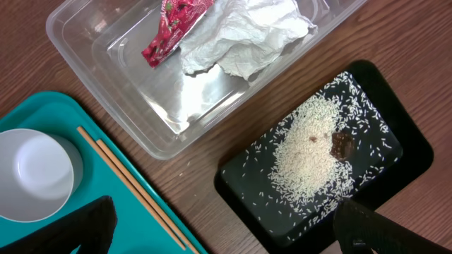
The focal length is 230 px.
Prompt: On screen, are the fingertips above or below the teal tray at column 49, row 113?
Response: Below

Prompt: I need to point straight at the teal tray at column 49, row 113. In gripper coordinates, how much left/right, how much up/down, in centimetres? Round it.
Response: Left 25cm / down 5cm

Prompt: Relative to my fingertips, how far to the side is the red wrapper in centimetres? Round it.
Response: Left 5cm

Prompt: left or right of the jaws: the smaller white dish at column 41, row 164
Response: Left

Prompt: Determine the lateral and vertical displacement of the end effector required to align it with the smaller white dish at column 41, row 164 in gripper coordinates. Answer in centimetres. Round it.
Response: Left 26cm / down 11cm

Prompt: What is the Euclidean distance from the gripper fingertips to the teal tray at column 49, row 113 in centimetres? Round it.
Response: About 34cm

